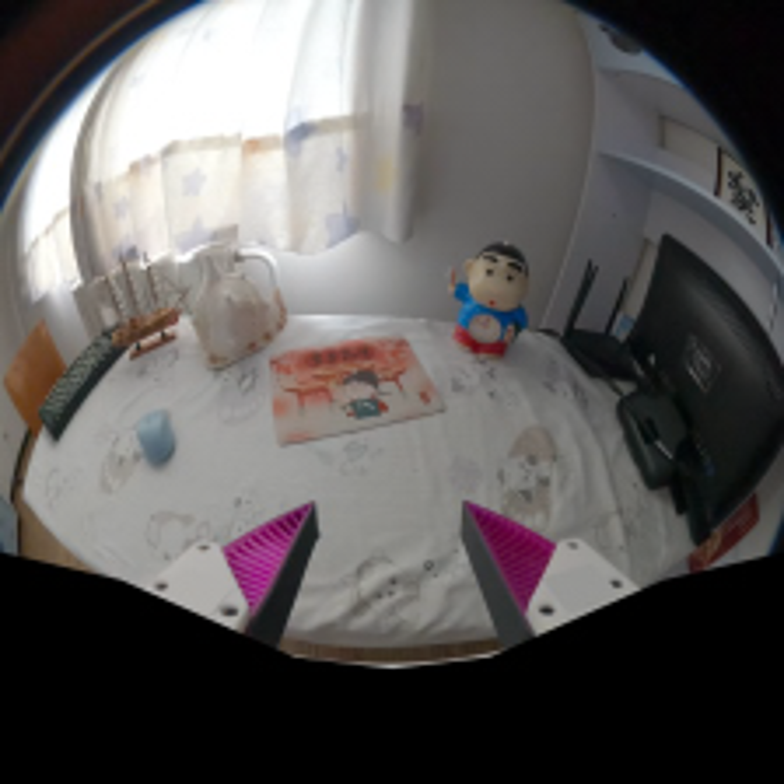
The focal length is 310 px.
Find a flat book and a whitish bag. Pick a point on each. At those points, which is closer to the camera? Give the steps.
Flat book: at (351, 383), depth ≈ 50.2 cm
Whitish bag: at (236, 309), depth ≈ 45.6 cm
Depths: 45.6 < 50.2
Closer: whitish bag
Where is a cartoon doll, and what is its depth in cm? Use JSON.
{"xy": [491, 302], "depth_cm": 48.5}
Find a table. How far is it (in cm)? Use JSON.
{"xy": [561, 474], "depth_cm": 41.1}
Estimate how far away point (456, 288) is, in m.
0.547
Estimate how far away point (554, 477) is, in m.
0.407
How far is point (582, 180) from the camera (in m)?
0.538
